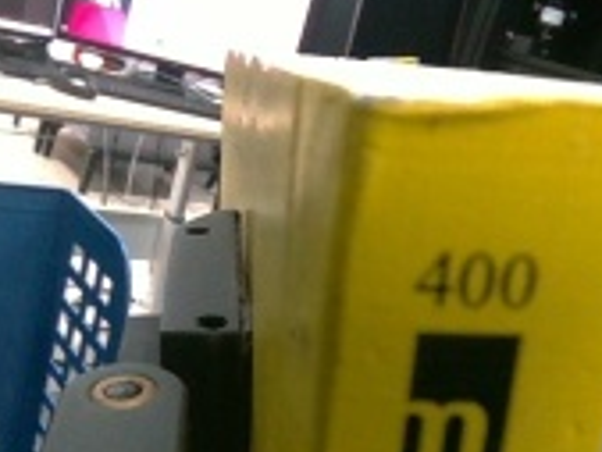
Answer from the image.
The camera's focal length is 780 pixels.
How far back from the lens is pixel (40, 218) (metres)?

0.380

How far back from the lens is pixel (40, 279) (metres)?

0.392

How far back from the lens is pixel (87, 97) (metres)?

1.745

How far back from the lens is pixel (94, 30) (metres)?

2.004

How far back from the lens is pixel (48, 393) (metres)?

0.394

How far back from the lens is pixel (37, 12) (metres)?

1.911

